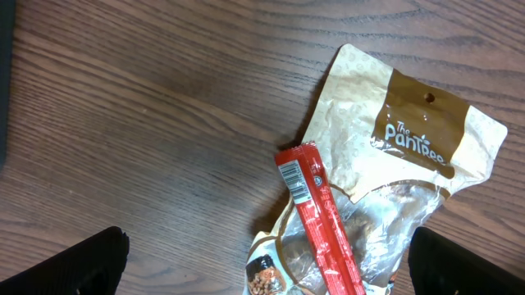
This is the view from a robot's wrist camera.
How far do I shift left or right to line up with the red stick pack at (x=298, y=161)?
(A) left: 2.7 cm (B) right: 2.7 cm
B
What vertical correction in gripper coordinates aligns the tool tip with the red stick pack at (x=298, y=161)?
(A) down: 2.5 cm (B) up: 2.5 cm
A
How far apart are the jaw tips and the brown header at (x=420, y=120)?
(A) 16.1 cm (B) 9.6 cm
A
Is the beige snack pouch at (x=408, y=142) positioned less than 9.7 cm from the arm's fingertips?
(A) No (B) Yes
A
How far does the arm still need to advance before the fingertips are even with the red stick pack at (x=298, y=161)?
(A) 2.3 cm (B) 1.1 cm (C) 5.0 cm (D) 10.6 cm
D
